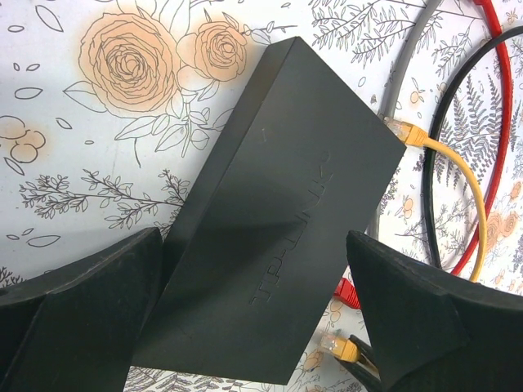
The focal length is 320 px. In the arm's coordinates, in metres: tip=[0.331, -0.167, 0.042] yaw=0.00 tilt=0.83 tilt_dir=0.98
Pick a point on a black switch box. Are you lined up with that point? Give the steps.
Black switch box: pixel (300, 167)
Spot straight below the gripper: (252, 237)
Offset right in the image ~ 0.026 m
Offset up in the image ~ 0.031 m
Image right, in the arm's axes = (cos(yaw), sin(yaw)) = (cos(0.00), sin(0.00)) = (1.000, 0.000)
Image up, in the arm's axes = (-sin(yaw), cos(yaw)) = (0.000, 1.000)
Move = offset right * image right + offset up * image up = 0.026 * (1.000, 0.000) + 0.031 * (0.000, 1.000) = (0.026, 0.031) m
New position = tip + move = (0.331, -0.167) + (0.026, 0.031) = (0.357, -0.136) m
Length of the move = sqrt(0.026**2 + 0.031**2) = 0.040 m
Lined up (within 0.02 m)? 0.040 >= 0.02, so no
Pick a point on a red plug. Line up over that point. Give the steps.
Red plug: pixel (346, 294)
Spot straight below the gripper: (252, 237)
Offset right in the image ~ 0.079 m
Offset up in the image ~ -0.058 m
Image right, in the arm's axes = (cos(yaw), sin(yaw)) = (cos(0.00), sin(0.00)) = (1.000, 0.000)
Image up, in the arm's axes = (-sin(yaw), cos(yaw)) = (0.000, 1.000)
Move = offset right * image right + offset up * image up = 0.079 * (1.000, 0.000) + (-0.058) * (0.000, 1.000) = (0.079, -0.058) m
New position = tip + move = (0.331, -0.167) + (0.079, -0.058) = (0.410, -0.225) m
Length of the move = sqrt(0.079**2 + (-0.058)**2) = 0.098 m
Already lined up (within 0.02 m)? 0.098 >= 0.02, so no
